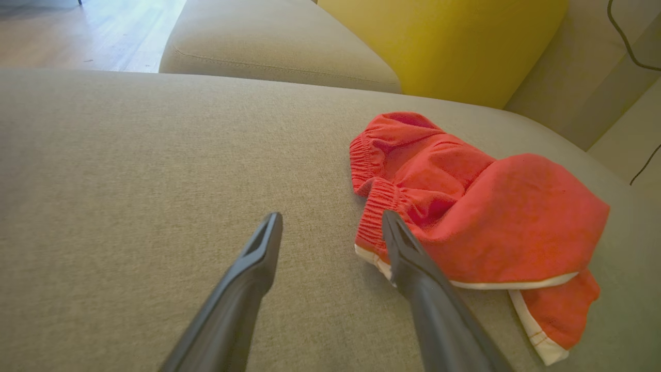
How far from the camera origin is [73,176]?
16.0 centimetres

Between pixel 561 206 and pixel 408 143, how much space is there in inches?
5.28

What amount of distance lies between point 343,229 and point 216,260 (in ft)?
0.283

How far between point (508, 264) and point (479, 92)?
669 mm

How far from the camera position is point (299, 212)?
0.605ft

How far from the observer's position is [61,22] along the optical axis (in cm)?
122.4

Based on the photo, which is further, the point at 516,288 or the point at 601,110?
the point at 601,110

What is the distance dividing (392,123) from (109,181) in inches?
8.67

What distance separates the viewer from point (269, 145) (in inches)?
9.05

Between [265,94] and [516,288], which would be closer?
[516,288]

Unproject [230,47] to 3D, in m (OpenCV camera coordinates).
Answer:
(-0.200, -0.297, 0.491)

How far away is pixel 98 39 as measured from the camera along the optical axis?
1175 mm

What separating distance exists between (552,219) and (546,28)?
0.677 metres

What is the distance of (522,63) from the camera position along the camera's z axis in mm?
637

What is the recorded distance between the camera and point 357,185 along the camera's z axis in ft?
0.673

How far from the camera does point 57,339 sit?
105mm

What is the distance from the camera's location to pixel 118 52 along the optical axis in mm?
1120

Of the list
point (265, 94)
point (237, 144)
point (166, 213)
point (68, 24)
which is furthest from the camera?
point (68, 24)

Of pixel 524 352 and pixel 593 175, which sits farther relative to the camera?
pixel 593 175

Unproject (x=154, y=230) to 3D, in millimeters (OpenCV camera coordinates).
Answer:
(-107, 20, 149)

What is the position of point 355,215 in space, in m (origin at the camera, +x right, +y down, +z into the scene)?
(0.019, 0.014, 0.196)

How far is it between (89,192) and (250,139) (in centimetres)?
12.1

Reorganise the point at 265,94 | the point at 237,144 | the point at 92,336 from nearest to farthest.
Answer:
the point at 92,336
the point at 237,144
the point at 265,94
